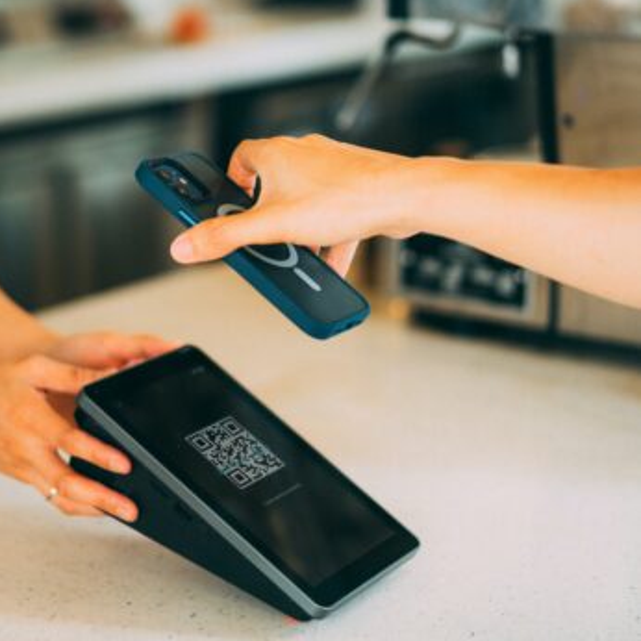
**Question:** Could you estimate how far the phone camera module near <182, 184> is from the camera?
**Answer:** 101.2 cm

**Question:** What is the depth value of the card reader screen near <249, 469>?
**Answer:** 102.5 cm

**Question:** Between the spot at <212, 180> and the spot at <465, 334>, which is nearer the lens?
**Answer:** the spot at <212, 180>

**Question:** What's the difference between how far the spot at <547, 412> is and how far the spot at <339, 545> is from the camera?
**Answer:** 21.4 cm

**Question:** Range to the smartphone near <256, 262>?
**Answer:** 98.2 cm

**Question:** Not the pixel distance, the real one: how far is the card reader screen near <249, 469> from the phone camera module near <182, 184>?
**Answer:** 15.6 cm

